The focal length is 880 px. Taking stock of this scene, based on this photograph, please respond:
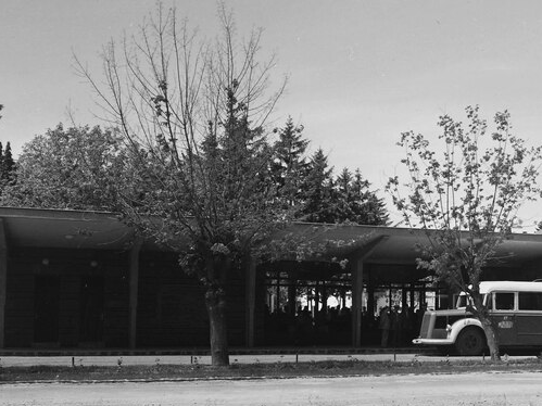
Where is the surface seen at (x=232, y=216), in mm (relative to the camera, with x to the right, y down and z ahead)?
(-869, 317, 20616)

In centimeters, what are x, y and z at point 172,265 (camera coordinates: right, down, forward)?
(-368, 235, 3355)

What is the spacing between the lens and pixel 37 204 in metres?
52.6

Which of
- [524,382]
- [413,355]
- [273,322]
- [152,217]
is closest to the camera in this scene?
[524,382]

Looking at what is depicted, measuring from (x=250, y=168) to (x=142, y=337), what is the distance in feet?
48.8

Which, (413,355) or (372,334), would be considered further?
(372,334)

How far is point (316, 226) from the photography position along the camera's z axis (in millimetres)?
26260

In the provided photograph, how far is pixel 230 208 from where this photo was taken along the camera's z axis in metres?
20.4

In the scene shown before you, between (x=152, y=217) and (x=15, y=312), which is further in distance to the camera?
(x=15, y=312)

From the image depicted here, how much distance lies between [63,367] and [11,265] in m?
12.4

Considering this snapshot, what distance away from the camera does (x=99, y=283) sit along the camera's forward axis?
33.5 metres

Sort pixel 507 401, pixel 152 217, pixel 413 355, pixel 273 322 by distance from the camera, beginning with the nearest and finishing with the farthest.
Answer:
1. pixel 507 401
2. pixel 152 217
3. pixel 413 355
4. pixel 273 322

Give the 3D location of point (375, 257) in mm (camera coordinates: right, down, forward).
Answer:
(4347, 2289, 36333)

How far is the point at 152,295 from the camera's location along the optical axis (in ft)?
110

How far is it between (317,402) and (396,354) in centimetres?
1564

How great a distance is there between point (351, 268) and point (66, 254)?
428 inches

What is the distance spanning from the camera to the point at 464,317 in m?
27.5

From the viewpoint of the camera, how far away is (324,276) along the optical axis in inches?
1447

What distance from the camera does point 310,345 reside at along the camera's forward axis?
3540cm

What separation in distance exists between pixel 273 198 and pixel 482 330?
32.6 feet

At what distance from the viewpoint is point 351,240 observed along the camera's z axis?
29573 millimetres

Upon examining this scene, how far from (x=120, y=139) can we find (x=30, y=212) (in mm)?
5989

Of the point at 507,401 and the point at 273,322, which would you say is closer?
the point at 507,401
